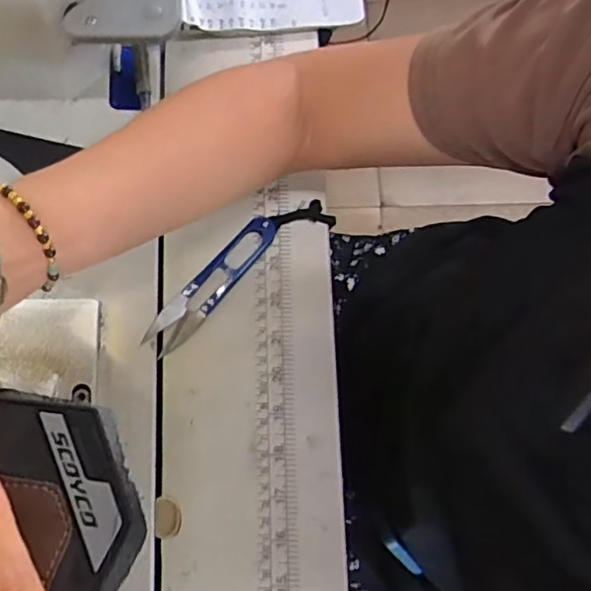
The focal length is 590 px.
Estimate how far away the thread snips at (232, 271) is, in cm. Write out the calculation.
Edge pixels: (141, 341), (321, 201)
True size: about 15.7 cm
Size in pixels = sqrt((321 - 141)^2 + (341 - 201)^2) = 228 px
Depth = focal length * true size / size in pixels = 590 * 15.7 / 228 = 40.6 cm
